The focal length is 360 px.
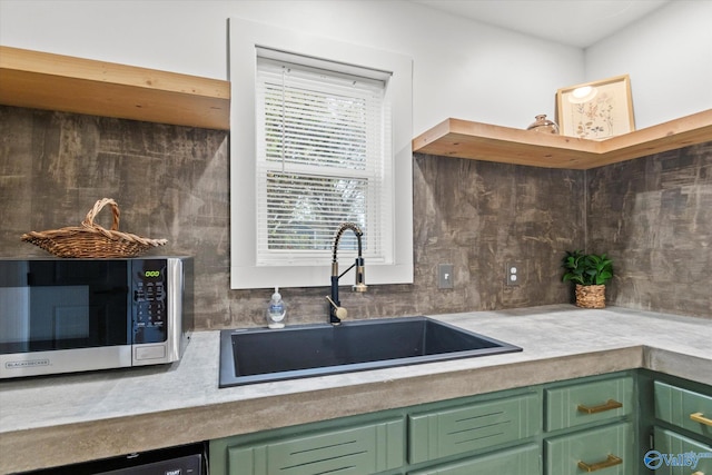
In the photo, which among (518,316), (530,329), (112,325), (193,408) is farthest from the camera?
(518,316)

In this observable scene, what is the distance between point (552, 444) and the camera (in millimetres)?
1179

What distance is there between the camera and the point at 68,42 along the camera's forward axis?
135 centimetres

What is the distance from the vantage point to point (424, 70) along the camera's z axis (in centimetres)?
190

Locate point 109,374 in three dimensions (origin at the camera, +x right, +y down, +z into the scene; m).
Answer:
(-0.68, 0.38, 1.01)

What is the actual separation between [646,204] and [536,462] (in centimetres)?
157

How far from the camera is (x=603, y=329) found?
60.4 inches

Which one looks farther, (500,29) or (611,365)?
(500,29)

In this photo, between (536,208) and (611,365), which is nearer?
(611,365)

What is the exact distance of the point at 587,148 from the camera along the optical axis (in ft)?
5.98

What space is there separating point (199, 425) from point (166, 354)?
0.28m

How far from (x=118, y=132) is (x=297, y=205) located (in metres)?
0.76

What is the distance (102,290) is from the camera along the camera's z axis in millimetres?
986

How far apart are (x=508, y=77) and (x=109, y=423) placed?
2.35m

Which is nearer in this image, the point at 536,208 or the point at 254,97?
the point at 254,97

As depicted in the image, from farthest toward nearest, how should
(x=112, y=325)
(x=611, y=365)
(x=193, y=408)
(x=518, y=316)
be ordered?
(x=518, y=316) > (x=611, y=365) > (x=112, y=325) > (x=193, y=408)

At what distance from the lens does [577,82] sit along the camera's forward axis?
7.65 ft

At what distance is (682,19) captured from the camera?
186cm

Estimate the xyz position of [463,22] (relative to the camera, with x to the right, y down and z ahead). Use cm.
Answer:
(59, -118, 201)

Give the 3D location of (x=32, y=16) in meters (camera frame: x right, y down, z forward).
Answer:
(-1.16, -0.80, 1.31)

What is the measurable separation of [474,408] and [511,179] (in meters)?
1.41

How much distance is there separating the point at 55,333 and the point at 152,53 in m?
1.10

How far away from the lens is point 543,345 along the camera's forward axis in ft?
4.28
